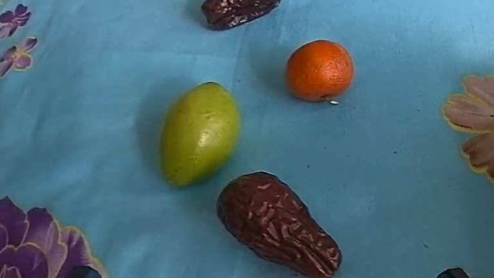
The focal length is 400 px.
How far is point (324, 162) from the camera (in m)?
0.190
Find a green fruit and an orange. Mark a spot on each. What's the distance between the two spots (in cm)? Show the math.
Green fruit: at (201, 121), depth ≈ 17.9 cm
Orange: at (320, 69), depth ≈ 18.9 cm
Gap across the image ≈ 6.2 cm
Depth gap = 18.9 - 17.9 = 1.0 cm
Total distance = √(gap across the image² + depth gap²) = √(6.2² + 1.0²) = 6.3 cm
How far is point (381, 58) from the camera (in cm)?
22.2
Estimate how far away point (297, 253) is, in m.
0.149
